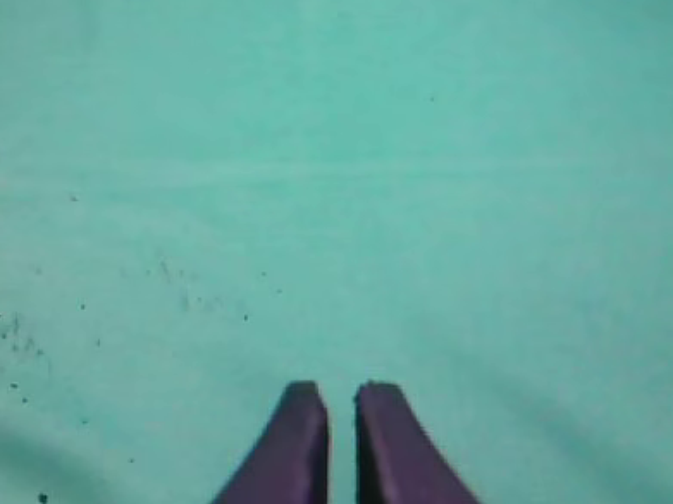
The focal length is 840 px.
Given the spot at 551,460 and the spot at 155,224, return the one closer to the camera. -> the spot at 551,460
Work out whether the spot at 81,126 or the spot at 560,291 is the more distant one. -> the spot at 81,126
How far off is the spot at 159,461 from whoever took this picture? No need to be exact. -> 28 cm
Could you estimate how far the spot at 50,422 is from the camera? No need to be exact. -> 29 cm
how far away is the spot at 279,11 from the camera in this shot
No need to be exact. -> 53 cm
